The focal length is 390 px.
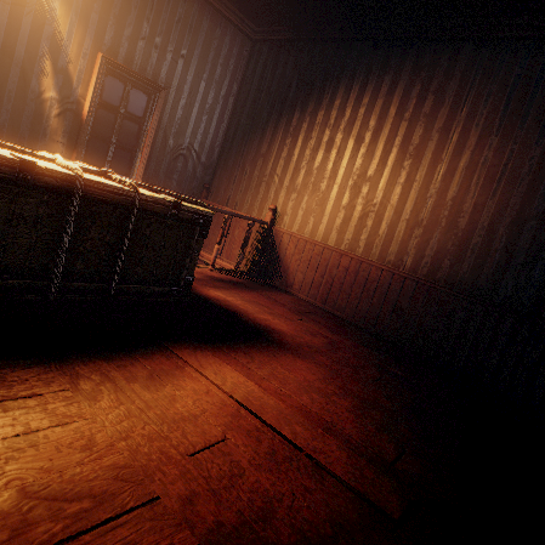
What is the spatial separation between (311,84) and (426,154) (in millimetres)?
2252

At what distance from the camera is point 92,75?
5.03 meters

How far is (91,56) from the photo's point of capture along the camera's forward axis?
4.95 meters

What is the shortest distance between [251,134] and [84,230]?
4.40 metres

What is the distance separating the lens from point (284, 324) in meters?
4.05

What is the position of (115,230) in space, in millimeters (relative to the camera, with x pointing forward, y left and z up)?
(2980, 1190, 327)

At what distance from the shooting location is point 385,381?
334cm

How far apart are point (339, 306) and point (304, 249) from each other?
1.01 metres

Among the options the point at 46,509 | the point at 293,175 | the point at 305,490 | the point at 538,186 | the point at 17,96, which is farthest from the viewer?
the point at 293,175

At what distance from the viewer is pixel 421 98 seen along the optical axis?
15.9 ft

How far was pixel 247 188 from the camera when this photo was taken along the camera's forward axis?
6540 mm

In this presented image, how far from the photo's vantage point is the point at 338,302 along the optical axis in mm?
5327

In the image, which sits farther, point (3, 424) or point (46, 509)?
point (3, 424)

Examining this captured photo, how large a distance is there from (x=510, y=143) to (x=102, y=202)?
4.22 metres

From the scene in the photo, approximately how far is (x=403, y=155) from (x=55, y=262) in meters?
4.16

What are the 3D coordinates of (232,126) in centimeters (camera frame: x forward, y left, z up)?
(685, 71, 260)

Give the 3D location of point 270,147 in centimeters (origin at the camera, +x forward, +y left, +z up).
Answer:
(630, 3, 205)

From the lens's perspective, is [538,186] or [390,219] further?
[390,219]

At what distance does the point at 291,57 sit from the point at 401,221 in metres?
3.36

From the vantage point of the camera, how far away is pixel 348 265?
5.26 m

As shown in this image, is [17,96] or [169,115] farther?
[169,115]

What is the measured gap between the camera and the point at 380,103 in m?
5.18

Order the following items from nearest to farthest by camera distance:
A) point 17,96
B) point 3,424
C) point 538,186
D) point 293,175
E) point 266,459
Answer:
point 3,424 → point 266,459 → point 538,186 → point 17,96 → point 293,175
